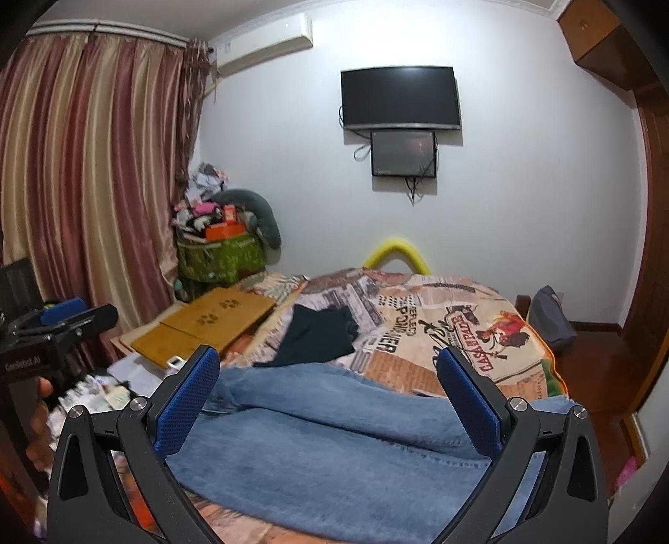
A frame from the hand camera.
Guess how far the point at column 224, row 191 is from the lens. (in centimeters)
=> That's 176 centimeters.
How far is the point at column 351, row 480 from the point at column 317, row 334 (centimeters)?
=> Just about 48 centimeters.
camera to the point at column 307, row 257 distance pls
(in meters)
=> About 1.92 meters.
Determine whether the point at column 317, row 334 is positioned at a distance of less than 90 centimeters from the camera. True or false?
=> true
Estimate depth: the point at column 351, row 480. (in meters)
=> It's 0.23 meters away.
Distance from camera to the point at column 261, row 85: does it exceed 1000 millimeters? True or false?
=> true
